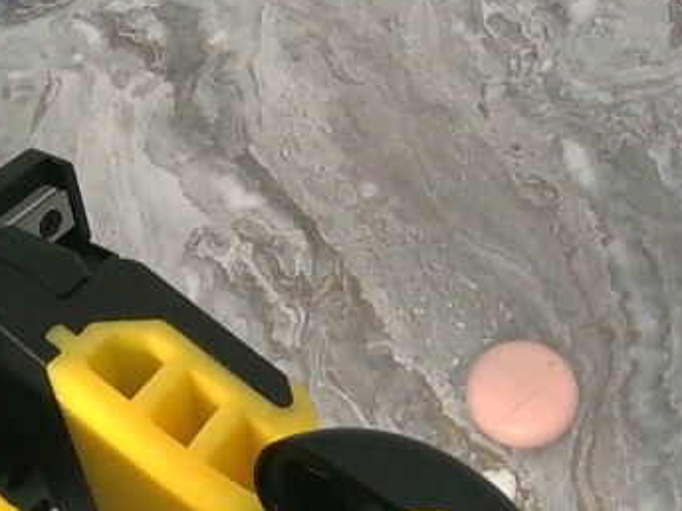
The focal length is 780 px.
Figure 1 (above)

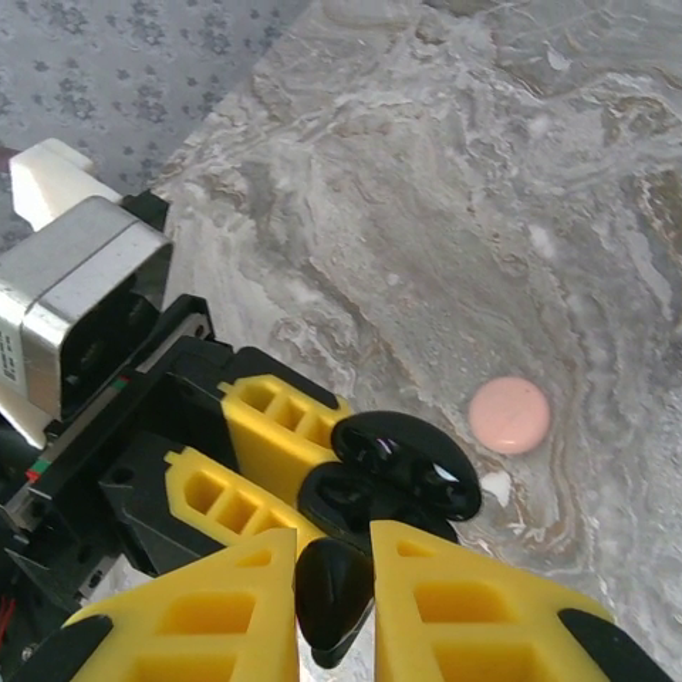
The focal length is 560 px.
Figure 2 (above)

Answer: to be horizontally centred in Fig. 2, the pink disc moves left.
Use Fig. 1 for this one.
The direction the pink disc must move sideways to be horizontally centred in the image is left.
